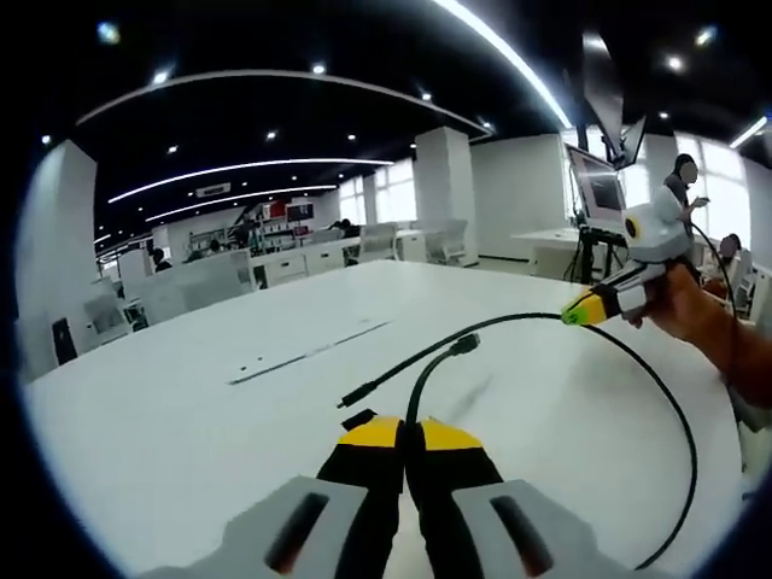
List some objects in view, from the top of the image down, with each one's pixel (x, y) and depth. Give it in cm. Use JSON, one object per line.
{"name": "computer monitor", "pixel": [601, 193], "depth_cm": 55.3}
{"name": "computer monitor", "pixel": [298, 212], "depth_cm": 501.8}
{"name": "gray office chair", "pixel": [378, 241], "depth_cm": 265.3}
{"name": "gray office chair", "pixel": [445, 245], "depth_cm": 348.7}
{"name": "white cabinet", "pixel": [411, 247], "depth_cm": 314.3}
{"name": "white cabinet", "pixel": [320, 258], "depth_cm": 237.8}
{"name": "white cabinet", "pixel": [284, 270], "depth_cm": 214.4}

